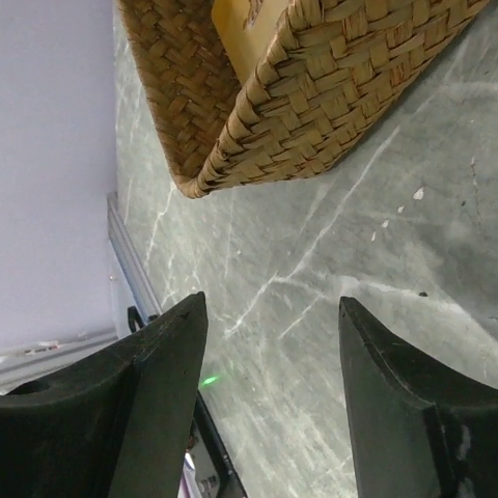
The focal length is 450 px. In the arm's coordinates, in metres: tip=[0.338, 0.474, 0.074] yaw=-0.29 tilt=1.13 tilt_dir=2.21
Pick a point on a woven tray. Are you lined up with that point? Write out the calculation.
Woven tray: at (269, 132)
Where the gripper would land if lowered straight down: (392, 274)
Error right in the picture ~ -0.003 m
Error up in the picture ~ 0.055 m
Picture right, in the arm's axes = (cos(yaw), sin(yaw)) = (cos(-0.29), sin(-0.29)) = (0.958, -0.286)
Picture up, in the arm's axes = (-sin(yaw), cos(yaw)) = (0.286, 0.958)
Move = error right * picture right + error up * picture up = -0.003 * (0.958, -0.286) + 0.055 * (0.286, 0.958) = (0.013, 0.054) m
New position = tip + move = (0.338, 0.474) + (0.013, 0.054) = (0.351, 0.528) m
Length of the move = sqrt(0.013**2 + 0.054**2) = 0.056 m
Lined up (within 0.02 m)? 0.056 >= 0.02, so no
